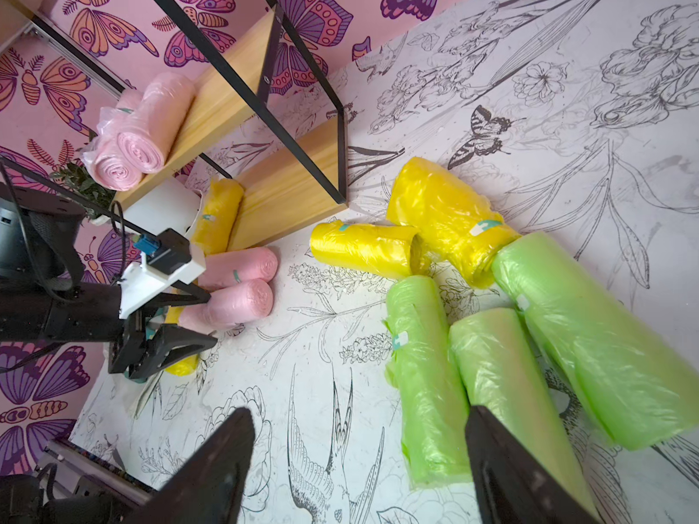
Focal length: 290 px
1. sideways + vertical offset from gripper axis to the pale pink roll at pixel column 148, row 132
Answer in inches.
left: 9.2 in; up: 2.3 in
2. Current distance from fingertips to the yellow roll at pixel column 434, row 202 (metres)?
0.215 m
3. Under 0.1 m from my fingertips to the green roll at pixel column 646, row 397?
nope
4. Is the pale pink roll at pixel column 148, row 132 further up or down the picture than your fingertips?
up
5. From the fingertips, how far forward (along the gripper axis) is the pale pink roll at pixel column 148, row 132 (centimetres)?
28.4 cm
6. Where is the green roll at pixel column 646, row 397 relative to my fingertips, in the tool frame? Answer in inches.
right: 6.1 in; down: 1.9 in; forward: 2.0 in
